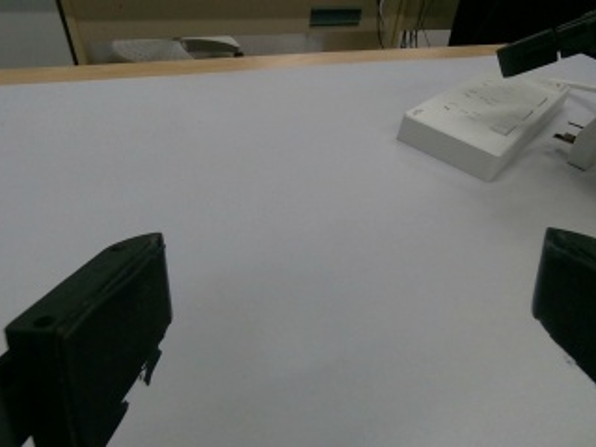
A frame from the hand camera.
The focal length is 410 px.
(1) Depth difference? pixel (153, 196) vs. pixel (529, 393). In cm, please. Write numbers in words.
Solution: Nine centimetres
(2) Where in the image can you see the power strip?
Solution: (481, 125)
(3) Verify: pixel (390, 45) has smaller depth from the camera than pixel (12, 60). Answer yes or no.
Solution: No
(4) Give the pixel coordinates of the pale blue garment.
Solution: Can't see any pale blue garment
